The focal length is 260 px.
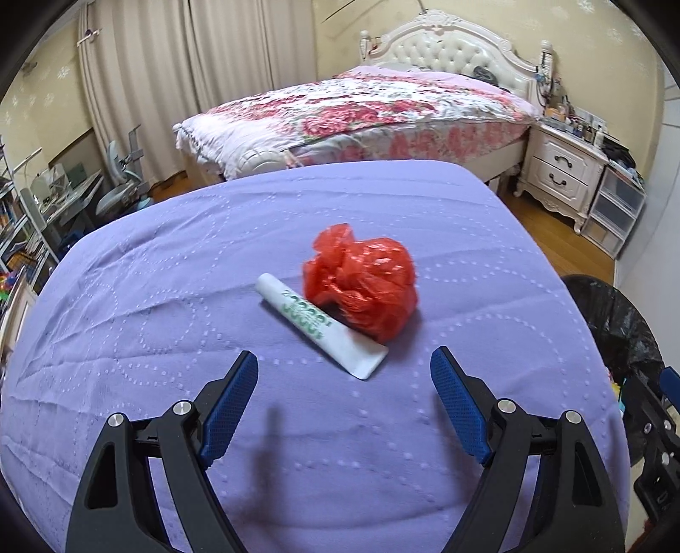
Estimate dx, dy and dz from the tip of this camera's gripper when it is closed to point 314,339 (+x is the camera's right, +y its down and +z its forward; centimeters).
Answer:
(-1.6, -0.5, 1.4)

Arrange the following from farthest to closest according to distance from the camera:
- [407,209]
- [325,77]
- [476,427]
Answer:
[325,77], [407,209], [476,427]

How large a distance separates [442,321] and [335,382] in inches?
2.90

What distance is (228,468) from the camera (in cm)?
10.1

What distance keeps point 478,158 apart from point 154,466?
3.980 feet

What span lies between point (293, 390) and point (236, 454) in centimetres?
4.9

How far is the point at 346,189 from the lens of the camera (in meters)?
0.268

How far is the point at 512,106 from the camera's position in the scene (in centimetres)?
88.3

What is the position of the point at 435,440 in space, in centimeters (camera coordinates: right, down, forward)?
(4.5, 7.6, 10.6)

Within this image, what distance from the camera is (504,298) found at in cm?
15.6

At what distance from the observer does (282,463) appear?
0.105 metres

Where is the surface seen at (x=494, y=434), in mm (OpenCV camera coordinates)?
(46, 45, 61)

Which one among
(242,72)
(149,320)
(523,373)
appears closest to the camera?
(523,373)

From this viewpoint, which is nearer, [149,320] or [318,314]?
[318,314]

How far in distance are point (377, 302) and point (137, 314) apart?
0.206m

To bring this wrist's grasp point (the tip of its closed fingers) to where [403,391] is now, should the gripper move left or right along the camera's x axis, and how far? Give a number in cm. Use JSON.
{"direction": "right", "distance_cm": 3.2}

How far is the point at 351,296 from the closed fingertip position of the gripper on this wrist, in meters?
0.030

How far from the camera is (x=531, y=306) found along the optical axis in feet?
0.485

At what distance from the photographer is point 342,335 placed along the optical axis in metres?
0.142

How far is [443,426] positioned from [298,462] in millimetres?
74

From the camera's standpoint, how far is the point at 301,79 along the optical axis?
2246 mm

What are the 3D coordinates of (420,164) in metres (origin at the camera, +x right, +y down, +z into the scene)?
(0.102, -0.160, 0.309)

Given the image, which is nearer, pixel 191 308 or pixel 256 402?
pixel 256 402

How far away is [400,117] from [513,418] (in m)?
0.716

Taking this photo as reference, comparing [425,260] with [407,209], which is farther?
[407,209]

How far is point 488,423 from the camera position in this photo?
0.064 meters

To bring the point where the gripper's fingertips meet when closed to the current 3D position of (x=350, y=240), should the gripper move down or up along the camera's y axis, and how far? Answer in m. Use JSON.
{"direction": "up", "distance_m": 0.062}
